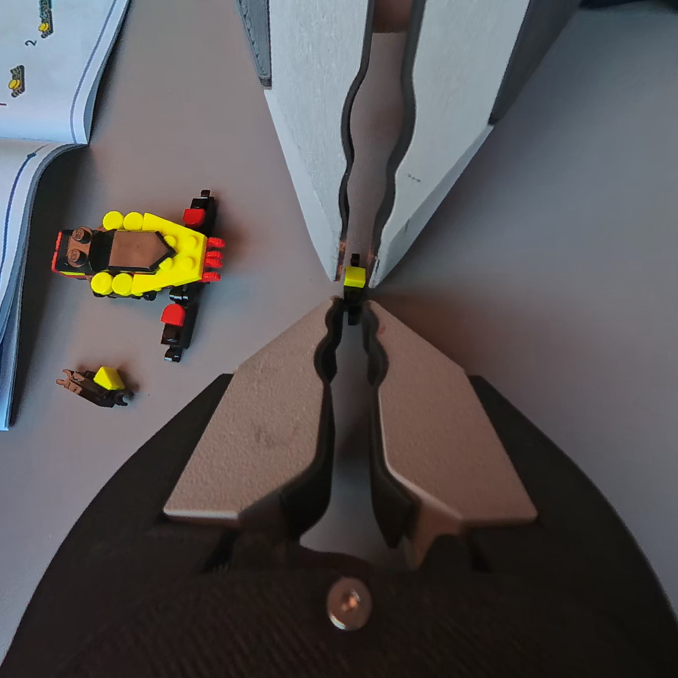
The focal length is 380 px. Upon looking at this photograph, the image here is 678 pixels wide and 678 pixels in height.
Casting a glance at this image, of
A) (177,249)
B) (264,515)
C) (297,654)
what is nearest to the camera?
(297,654)

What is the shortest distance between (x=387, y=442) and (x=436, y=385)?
22mm

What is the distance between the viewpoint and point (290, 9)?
9.3 cm

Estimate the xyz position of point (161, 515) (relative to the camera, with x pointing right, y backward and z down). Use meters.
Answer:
(-0.030, -0.065, 0.030)

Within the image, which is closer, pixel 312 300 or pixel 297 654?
pixel 297 654

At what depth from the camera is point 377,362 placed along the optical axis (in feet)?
0.346

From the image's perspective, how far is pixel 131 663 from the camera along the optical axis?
46 millimetres

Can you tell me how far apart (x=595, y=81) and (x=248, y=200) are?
0.585 ft

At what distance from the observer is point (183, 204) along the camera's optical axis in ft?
0.560

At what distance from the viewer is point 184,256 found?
0.460 ft

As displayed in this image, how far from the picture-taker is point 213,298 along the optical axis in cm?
16.0

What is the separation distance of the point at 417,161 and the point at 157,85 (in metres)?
0.153

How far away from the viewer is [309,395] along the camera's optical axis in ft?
0.292

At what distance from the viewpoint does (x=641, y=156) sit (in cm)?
16.9

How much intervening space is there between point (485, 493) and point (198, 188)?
168 millimetres

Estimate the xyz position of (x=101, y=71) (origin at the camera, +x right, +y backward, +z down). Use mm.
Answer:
(-113, -185, -127)

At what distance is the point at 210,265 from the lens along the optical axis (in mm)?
142

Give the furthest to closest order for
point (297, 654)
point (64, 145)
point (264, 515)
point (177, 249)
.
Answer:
point (64, 145) > point (177, 249) > point (264, 515) > point (297, 654)

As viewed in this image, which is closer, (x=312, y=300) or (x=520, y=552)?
(x=520, y=552)

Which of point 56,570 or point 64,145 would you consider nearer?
point 56,570

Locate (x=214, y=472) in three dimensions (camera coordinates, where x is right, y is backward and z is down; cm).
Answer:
(-2.3, -7.2, 2.5)

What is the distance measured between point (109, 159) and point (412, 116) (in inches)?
5.75

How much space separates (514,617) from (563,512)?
0.076 feet
